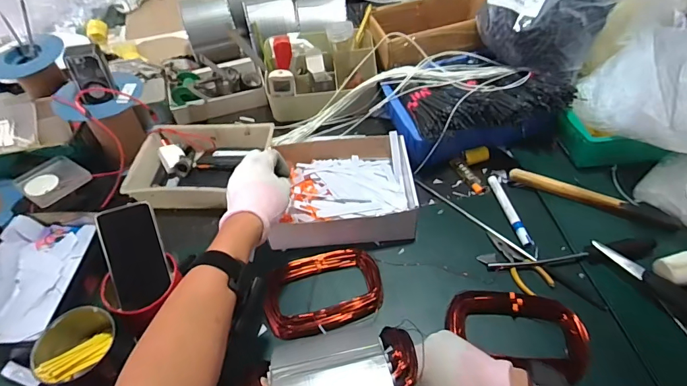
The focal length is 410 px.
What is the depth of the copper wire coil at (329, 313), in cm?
60.4
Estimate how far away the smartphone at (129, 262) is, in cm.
58.9
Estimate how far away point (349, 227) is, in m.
0.67
